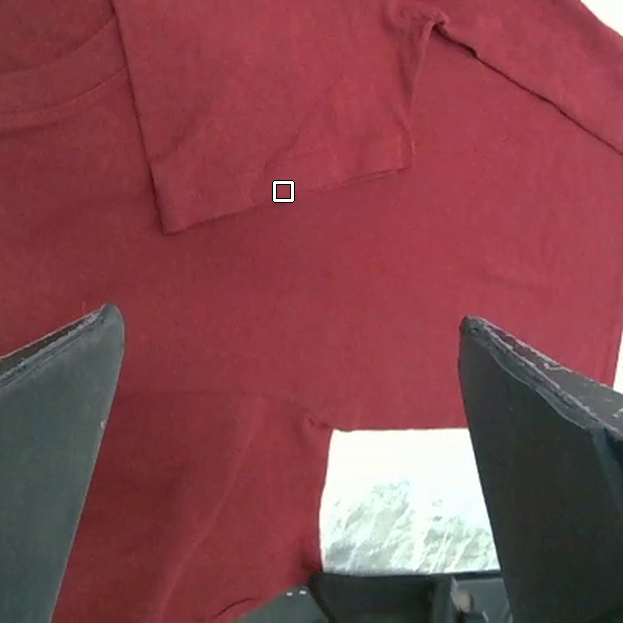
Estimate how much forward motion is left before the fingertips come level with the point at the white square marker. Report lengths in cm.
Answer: Approximately 17.3 cm
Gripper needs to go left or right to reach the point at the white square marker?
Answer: Left
